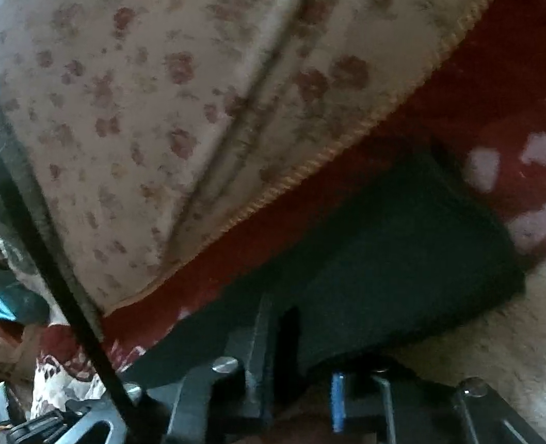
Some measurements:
- depth to pixel (496, 4): 4 in
- farthest of pixel (223, 67) and pixel (189, 172): Pixel (189, 172)
- pixel (180, 313) range from camera: 12 in
- Distance (pixel (94, 311), pixel (325, 163)): 21 in
- range to pixel (94, 311): 20 in
- pixel (330, 5) depth value: 6 in
- lens-to-pixel (325, 163) distance: 9 in
